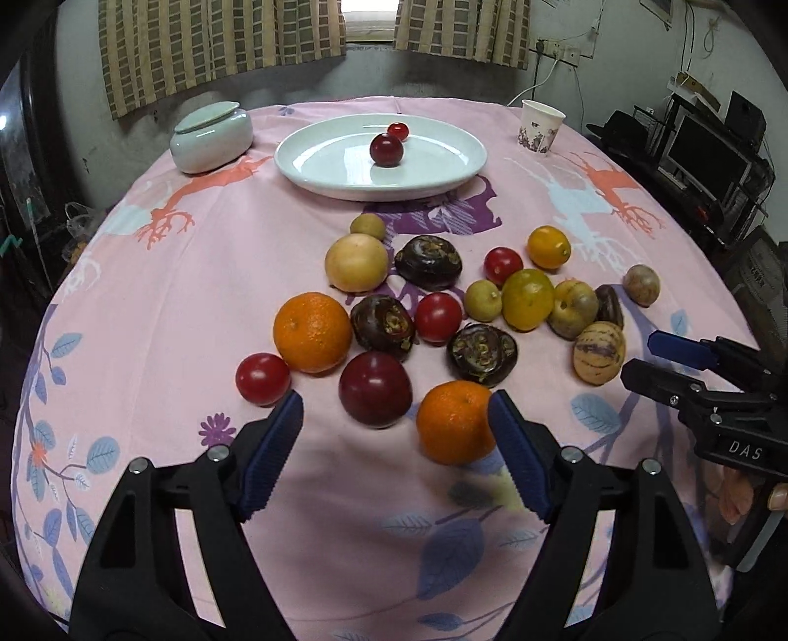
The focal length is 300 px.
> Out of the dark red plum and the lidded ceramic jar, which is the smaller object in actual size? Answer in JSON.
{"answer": "dark red plum"}
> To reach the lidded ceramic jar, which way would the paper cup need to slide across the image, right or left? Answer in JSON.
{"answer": "left"}
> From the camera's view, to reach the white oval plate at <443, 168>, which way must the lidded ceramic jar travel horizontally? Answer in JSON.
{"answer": "right"}
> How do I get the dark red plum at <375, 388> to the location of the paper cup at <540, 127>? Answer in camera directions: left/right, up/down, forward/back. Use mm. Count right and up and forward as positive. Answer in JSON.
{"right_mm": 229, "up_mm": 314, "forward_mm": 212}
